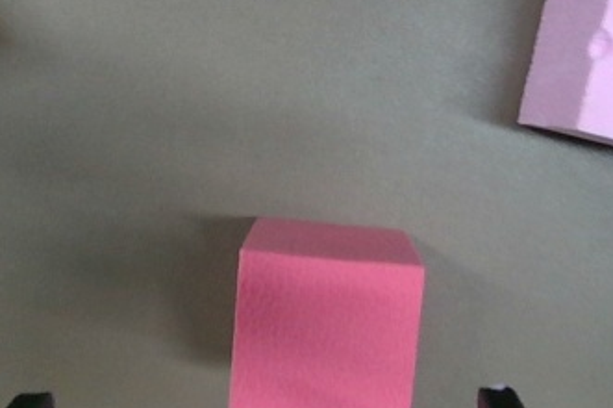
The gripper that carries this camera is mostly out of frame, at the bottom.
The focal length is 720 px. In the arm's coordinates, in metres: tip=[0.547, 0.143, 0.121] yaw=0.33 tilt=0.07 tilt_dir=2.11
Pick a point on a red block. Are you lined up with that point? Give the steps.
Red block: pixel (326, 327)
Going straight down, the gripper lands at: (282, 319)
Error right in the picture ≈ 0.015 m
Error up in the picture ≈ -0.003 m
Picture right, in the arm's axes = (cos(yaw), sin(yaw)) = (cos(0.33), sin(0.33)) = (0.946, 0.324)
Picture up, in the arm's axes = (-sin(yaw), cos(yaw)) = (-0.324, 0.946)
Move = error right × picture right + error up × picture up = 0.015 × (0.946, 0.324) + (-0.003) × (-0.324, 0.946) = (0.015, 0.002) m
Goal = tip + move = (0.547, 0.143) + (0.015, 0.002) = (0.562, 0.145) m
Length of the move = √(0.015² + 0.002²) = 0.015 m
Lined up (within 0.02 m)? 0.015 < 0.02, so yes
